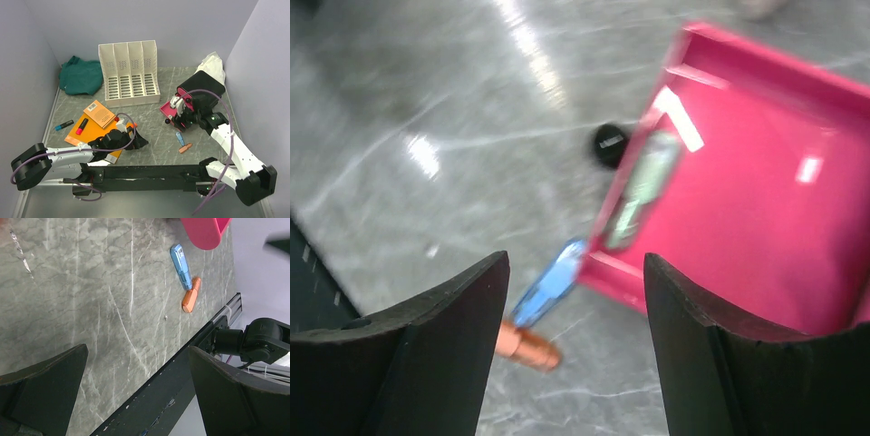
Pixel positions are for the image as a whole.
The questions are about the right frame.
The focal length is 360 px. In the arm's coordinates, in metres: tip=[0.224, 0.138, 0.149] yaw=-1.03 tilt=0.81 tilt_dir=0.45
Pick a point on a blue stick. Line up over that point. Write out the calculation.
Blue stick: pixel (549, 284)
Going straight down, the gripper lands at: (565, 226)
Offset right in the image ≈ -0.013 m
Offset up in the image ≈ -0.045 m
Image right, in the arm's axes = (cos(yaw), sin(yaw)) = (cos(-1.03), sin(-1.03)) = (0.515, -0.857)
Image up, in the arm's axes = (-sin(yaw), cos(yaw)) = (0.857, 0.515)
Move = offset right × image right + offset up × image up = -0.013 × (0.515, -0.857) + (-0.045) × (0.857, 0.515) = (-0.045, -0.012) m
Target = tip + move = (0.224, 0.138) + (-0.045, -0.012) = (0.179, 0.126) m
Distance to move = √((-0.045)² + (-0.012)²) = 0.047 m
Lined up before the move (within 0.02 m)? 0.047 ≥ 0.02, so no
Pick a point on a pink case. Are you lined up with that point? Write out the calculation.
Pink case: pixel (743, 208)
Going straight down, the gripper lands at: (565, 226)
Offset right in the image ≈ 0.117 m
Offset up in the image ≈ 0.017 m
Image right, in the arm's axes = (cos(yaw), sin(yaw)) = (cos(-1.03), sin(-1.03)) = (0.515, -0.857)
Image up, in the arm's axes = (-sin(yaw), cos(yaw)) = (0.857, 0.515)
Move = offset right × image right + offset up × image up = 0.117 × (0.515, -0.857) + 0.017 × (0.857, 0.515) = (0.075, -0.092) m
Target = tip + move = (0.224, 0.138) + (0.075, -0.092) = (0.299, 0.046) m
Distance to move = √(0.075² + (-0.092)²) = 0.119 m
Lined up (within 0.02 m)? 0.119 ≥ 0.02, so no
